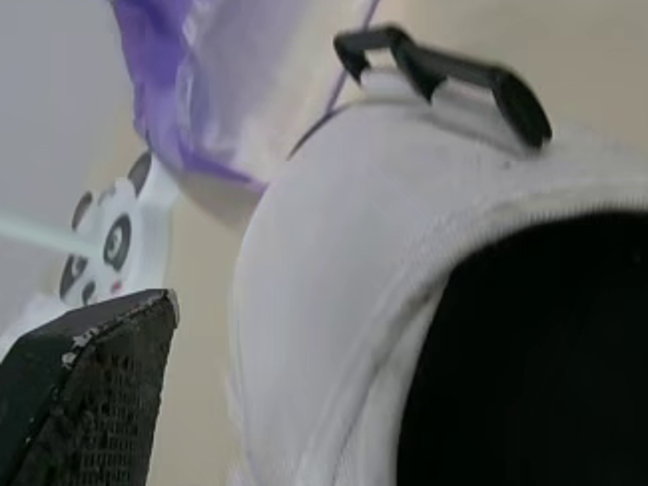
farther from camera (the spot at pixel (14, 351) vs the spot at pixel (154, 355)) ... spot at pixel (154, 355)
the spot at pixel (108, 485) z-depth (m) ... 0.076
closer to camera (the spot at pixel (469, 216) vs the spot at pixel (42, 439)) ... spot at pixel (42, 439)
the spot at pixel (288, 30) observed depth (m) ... 0.280
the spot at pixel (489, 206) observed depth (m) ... 0.105
